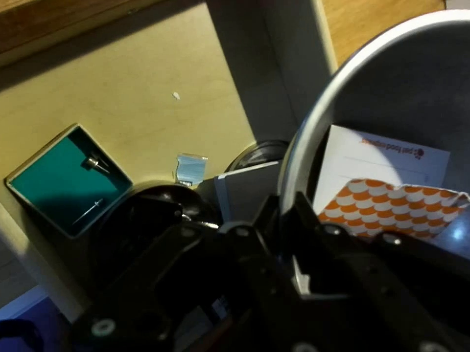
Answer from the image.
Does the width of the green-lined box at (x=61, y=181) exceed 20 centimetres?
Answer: No
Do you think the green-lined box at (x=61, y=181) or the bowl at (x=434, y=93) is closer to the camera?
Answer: bowl
